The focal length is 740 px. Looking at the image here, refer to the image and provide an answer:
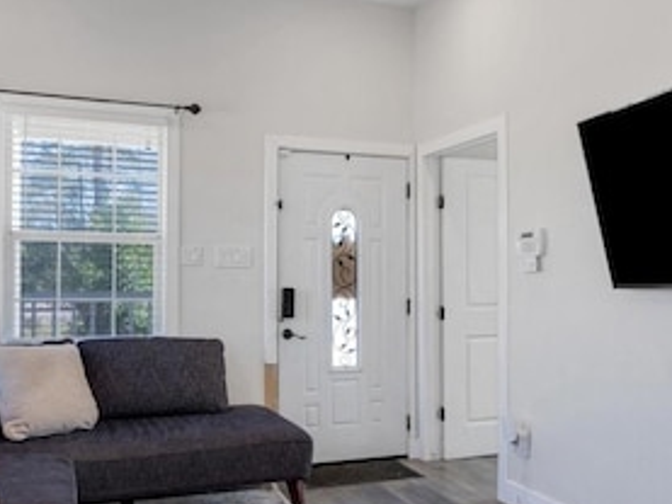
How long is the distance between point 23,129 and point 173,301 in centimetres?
126

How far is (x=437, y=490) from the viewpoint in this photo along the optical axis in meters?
4.13

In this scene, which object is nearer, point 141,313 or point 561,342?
point 561,342

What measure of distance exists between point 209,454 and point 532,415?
1.61 m

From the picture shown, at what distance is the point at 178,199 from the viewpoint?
4434mm

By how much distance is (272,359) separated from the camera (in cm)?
458

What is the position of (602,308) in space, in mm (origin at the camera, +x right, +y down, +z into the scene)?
(1176, 254, 3201)

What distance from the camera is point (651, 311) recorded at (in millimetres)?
2930

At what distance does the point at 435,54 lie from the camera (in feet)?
15.6

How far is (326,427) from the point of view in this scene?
473cm

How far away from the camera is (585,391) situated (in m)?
3.31

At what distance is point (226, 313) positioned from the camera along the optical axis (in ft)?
14.8

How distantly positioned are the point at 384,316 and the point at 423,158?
107cm

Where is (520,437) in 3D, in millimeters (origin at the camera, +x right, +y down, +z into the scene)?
(955, 962, 3748)

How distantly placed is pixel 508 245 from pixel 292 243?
1.44m

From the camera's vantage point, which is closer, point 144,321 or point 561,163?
point 561,163

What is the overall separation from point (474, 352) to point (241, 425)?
6.34ft

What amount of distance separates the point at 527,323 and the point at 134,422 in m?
2.03

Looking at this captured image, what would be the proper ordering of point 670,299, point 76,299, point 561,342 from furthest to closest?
point 76,299, point 561,342, point 670,299

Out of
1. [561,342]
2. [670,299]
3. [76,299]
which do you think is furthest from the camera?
[76,299]

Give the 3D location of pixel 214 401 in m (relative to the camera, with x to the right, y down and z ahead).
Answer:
(-0.65, 0.81, 3.97)

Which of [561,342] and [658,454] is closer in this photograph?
[658,454]

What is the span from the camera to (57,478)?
2.71 meters
